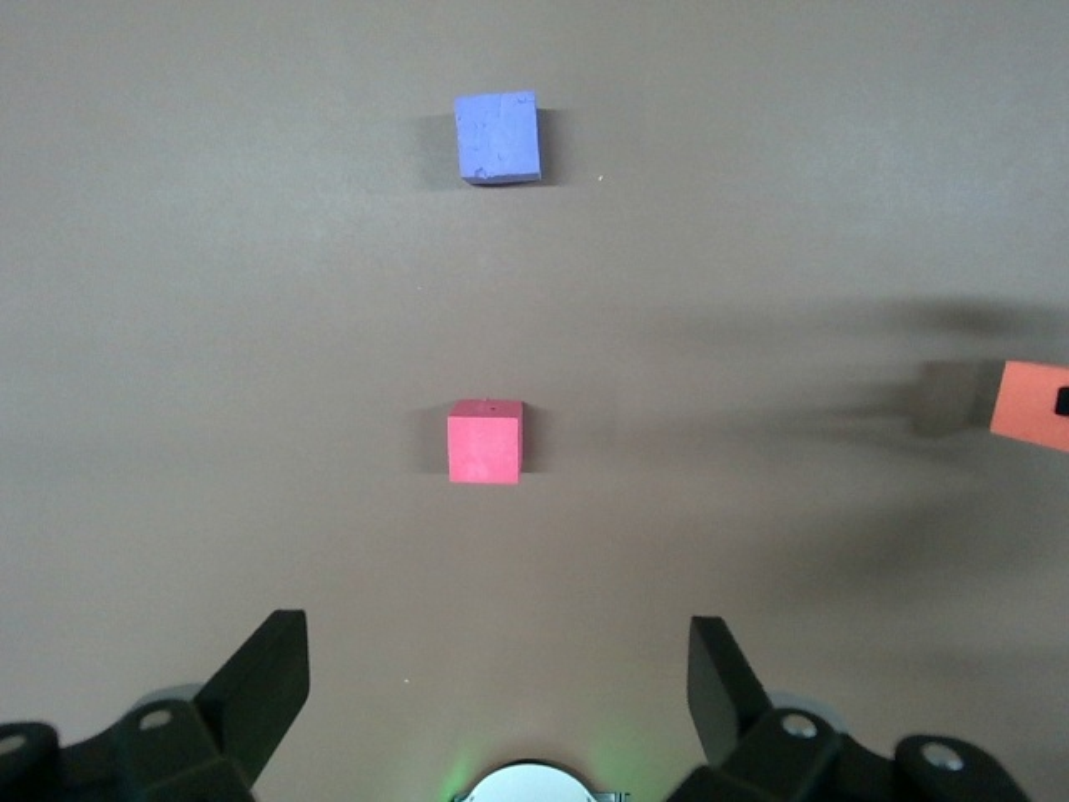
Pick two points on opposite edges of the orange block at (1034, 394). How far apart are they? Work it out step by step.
Actual size: about 6.1 cm
Endpoints: (1029, 441), (1038, 364)
Size in the image = sqrt((1038 - 1029)^2 + (441 - 364)^2) = 78 px
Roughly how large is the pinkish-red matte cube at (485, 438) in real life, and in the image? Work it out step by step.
Actual size: about 7.3 cm
Endpoints: (485, 400), (485, 482)
Size in the image = 482 - 400 = 82 px
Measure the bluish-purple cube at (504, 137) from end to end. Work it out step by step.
Actual size: about 6.0 cm
Endpoints: (459, 142), (537, 135)
Size in the image = sqrt((537 - 459)^2 + (142 - 135)^2) = 78 px
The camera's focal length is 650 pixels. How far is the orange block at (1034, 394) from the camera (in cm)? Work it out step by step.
Depth = focal length * actual size / size in the image = 650 * 6.1 / 78 = 50.8 cm
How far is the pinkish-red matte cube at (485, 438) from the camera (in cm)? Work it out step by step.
Depth = focal length * actual size / size in the image = 650 * 7.3 / 82 = 57.9 cm
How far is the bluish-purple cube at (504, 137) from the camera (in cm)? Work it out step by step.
Depth = focal length * actual size / size in the image = 650 * 6.0 / 78 = 50.0 cm
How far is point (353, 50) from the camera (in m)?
0.53
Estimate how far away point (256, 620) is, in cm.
66.2
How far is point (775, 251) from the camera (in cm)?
55.9
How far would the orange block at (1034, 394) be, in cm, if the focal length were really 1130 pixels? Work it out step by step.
Depth = focal length * actual size / size in the image = 1130 * 6.1 / 78 = 88.4 cm
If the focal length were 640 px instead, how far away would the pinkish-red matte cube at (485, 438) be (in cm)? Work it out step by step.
Depth = focal length * actual size / size in the image = 640 * 7.3 / 82 = 57.0 cm
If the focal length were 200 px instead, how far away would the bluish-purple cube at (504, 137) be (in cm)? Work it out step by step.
Depth = focal length * actual size / size in the image = 200 * 6.0 / 78 = 15.4 cm
